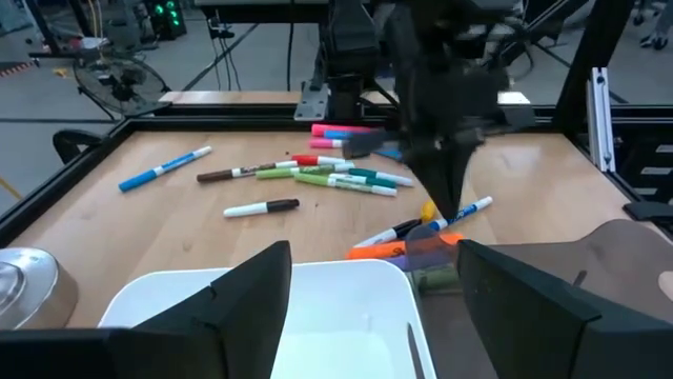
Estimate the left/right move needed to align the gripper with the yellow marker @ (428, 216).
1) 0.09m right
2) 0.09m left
1
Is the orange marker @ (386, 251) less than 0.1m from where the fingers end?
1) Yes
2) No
2
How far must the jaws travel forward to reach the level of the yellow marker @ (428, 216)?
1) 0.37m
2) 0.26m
2
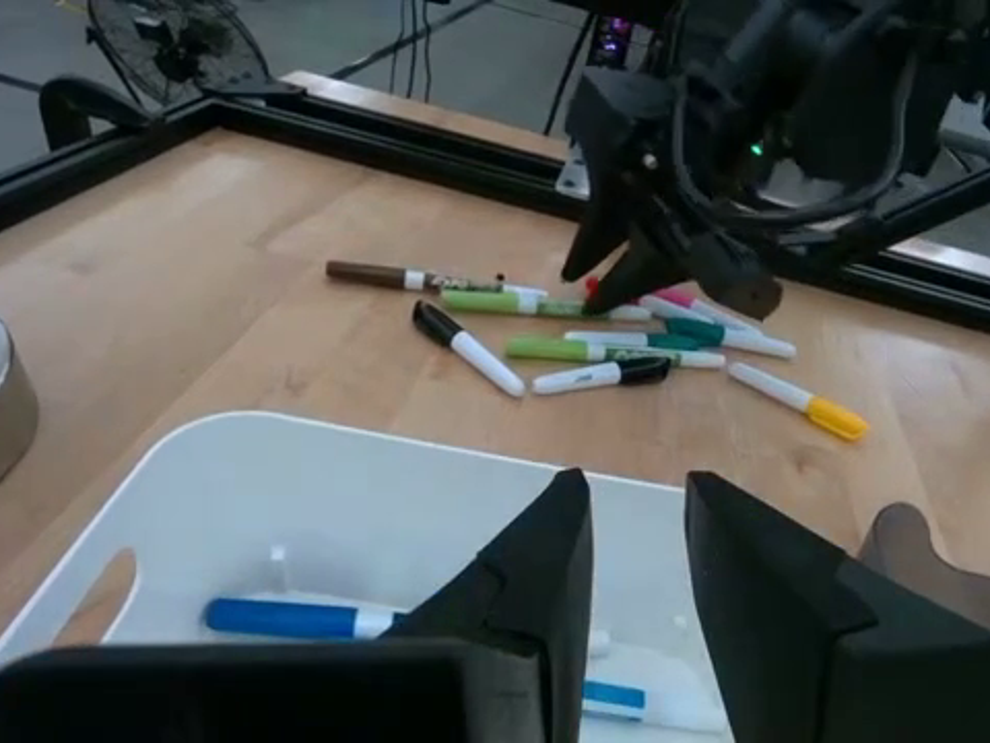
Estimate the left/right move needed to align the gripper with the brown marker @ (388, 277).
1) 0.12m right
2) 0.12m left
2
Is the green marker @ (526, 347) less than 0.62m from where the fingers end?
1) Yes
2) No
1
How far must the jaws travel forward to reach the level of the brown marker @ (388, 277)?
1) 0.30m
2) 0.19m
1
